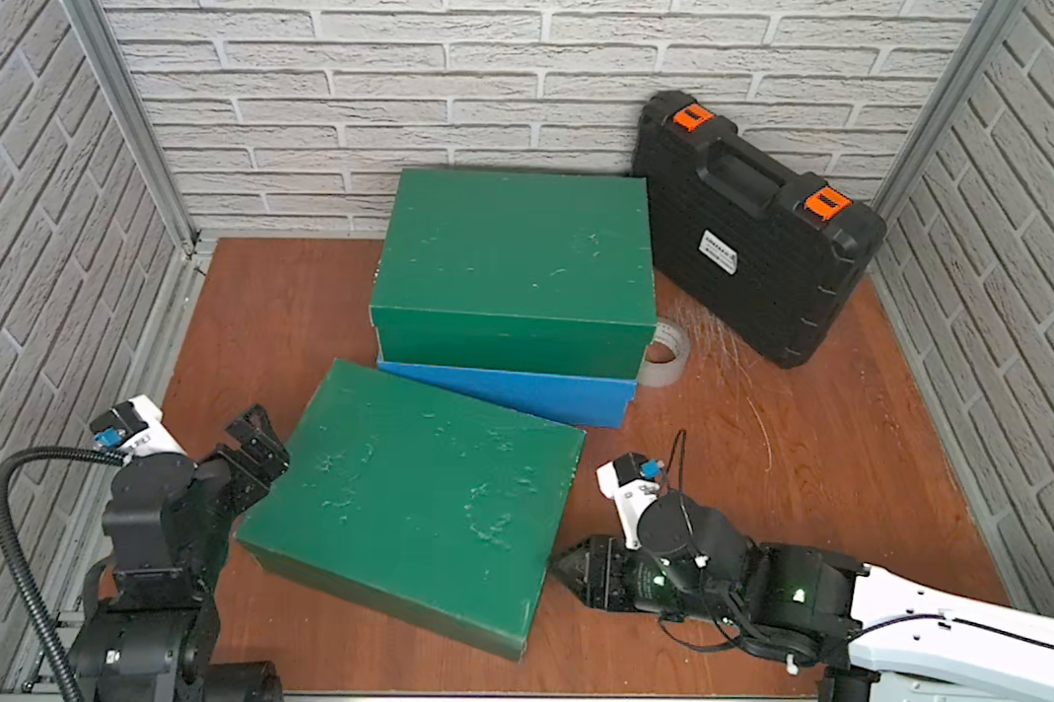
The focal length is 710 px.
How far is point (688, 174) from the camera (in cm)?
100.5
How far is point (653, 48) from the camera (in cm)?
101.1
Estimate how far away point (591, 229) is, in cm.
91.3
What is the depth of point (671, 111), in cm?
100.5
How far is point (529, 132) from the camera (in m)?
1.12
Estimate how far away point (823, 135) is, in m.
1.12
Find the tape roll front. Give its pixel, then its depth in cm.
(664, 373), 104.7 cm
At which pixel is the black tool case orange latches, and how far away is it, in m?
(737, 231), 0.992 m
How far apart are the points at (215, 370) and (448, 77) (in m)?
0.55
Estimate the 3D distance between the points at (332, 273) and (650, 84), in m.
0.58
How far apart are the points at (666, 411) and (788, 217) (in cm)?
31.4
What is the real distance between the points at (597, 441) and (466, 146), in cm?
50.2
